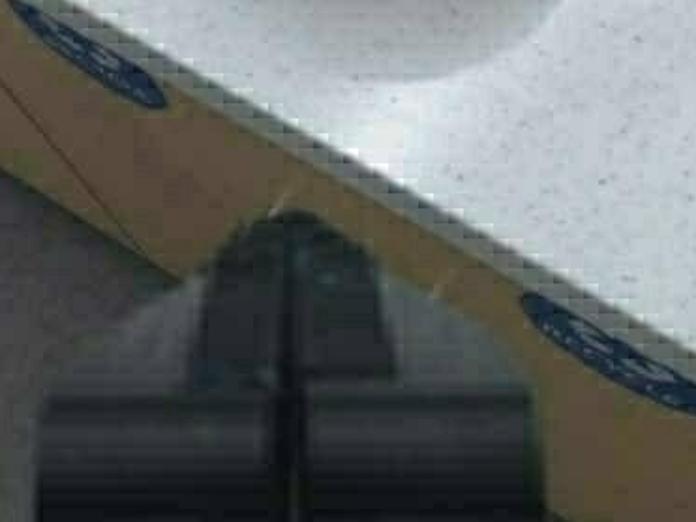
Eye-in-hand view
What's farther from the viewpoint: pixel column 192, row 53 or pixel column 90, row 322? Answer: pixel column 90, row 322
how far pixel column 90, row 322 from pixel column 415, row 184
[cm] Answer: 97.2
Tell me how far into the scene pixel column 413, row 15 sits, measured from the camera. [cm] Answer: 40.6
From where this photo was taken, how far away is pixel column 205, row 12 (cm)? Answer: 42.1
What's the distance to pixel column 415, row 184 from the camera position (cm)? Answer: 39.7
Depth reading at pixel column 529, row 136 (cm)? Answer: 39.0
